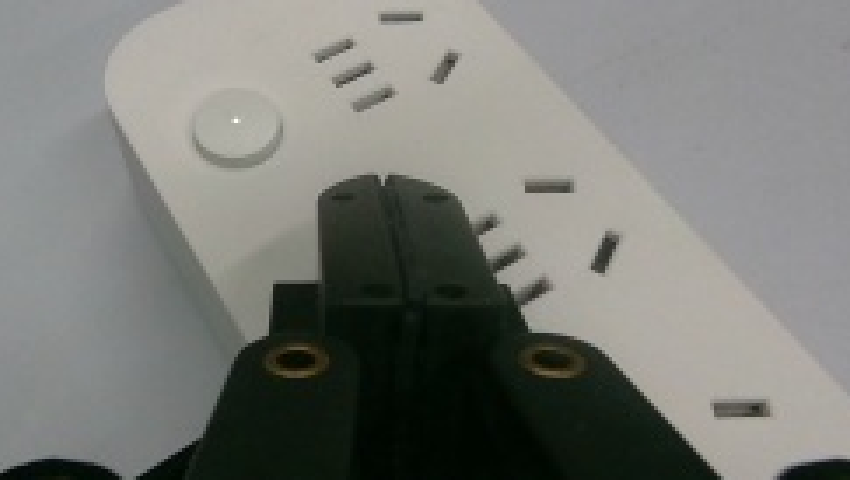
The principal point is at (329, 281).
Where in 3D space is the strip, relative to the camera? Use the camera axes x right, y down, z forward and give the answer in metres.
(0.046, 0.000, 0.113)
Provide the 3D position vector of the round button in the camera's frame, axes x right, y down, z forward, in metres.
(-0.015, -0.025, 0.124)
